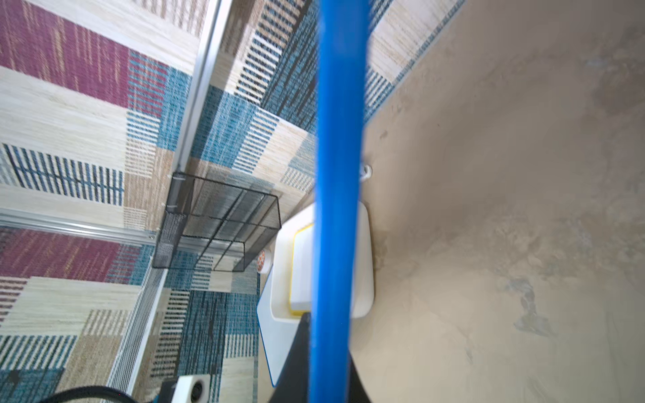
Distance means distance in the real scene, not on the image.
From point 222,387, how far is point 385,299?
690mm

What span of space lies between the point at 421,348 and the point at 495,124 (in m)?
0.326

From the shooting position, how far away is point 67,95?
0.466m

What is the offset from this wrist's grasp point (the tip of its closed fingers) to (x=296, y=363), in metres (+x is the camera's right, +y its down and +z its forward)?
(-0.007, -0.005, -0.028)

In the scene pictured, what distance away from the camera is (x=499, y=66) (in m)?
0.342

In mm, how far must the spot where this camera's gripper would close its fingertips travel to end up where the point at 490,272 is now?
296

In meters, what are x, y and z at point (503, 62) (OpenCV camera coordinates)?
(0.277, -0.192, 0.338)

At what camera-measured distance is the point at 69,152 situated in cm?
55.9

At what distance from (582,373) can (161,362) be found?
945 millimetres

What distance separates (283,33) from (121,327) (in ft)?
2.948

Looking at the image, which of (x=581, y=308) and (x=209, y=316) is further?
(x=209, y=316)

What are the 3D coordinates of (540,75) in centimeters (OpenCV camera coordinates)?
(29.0, -15.2, 29.6)

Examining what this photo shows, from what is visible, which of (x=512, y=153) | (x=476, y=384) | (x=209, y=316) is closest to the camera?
(x=476, y=384)

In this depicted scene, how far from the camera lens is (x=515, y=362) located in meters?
0.252

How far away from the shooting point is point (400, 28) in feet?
1.537

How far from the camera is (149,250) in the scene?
0.850 meters

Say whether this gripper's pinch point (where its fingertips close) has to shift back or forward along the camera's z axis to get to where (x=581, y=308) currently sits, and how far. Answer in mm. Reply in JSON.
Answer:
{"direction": "forward", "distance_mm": 127}

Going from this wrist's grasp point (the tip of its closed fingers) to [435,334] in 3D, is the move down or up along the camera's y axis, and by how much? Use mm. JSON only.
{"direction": "down", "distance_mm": 132}

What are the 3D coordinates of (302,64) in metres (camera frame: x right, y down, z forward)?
(-0.037, -0.278, 0.502)

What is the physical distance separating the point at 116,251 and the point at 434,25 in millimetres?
1126

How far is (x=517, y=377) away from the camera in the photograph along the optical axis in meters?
0.248

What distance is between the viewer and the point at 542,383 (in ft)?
0.762

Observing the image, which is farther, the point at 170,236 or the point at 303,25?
the point at 170,236

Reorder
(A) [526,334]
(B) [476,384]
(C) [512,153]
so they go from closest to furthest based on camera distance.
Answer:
(A) [526,334] → (B) [476,384] → (C) [512,153]

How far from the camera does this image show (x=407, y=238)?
404mm

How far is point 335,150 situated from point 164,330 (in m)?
0.970

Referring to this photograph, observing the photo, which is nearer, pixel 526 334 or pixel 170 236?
pixel 526 334
